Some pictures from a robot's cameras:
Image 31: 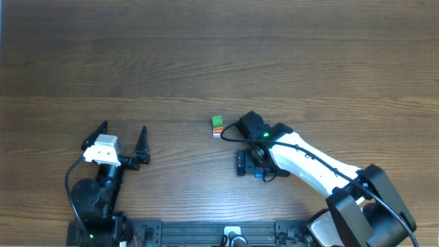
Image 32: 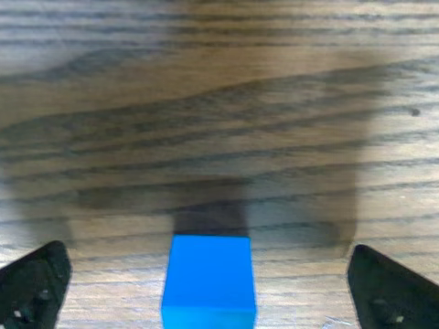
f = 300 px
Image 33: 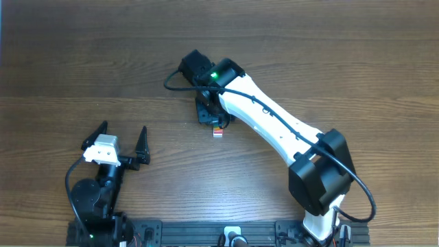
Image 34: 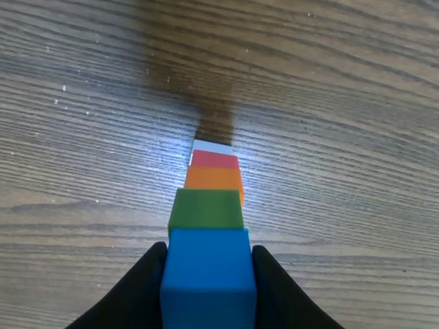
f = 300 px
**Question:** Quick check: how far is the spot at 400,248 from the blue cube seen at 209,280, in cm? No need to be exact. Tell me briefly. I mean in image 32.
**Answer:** Looks like 7 cm.

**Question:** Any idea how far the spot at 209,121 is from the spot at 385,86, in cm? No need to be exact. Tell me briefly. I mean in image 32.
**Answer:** Looks like 4 cm.

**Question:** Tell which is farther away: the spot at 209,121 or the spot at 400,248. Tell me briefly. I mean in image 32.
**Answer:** Probably the spot at 400,248.

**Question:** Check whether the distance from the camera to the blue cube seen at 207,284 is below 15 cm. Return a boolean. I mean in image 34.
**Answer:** True

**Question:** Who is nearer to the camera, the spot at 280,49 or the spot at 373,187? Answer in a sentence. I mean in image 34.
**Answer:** The spot at 280,49 is nearer the lens.

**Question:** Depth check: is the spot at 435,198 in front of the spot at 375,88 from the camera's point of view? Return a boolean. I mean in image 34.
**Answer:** False

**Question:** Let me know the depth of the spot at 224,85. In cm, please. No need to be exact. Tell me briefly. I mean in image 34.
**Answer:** About 18 cm from the camera.

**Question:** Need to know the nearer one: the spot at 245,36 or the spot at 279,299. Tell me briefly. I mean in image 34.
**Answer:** the spot at 279,299

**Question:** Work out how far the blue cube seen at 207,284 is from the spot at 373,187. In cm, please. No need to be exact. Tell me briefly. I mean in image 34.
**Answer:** Approximately 17 cm.

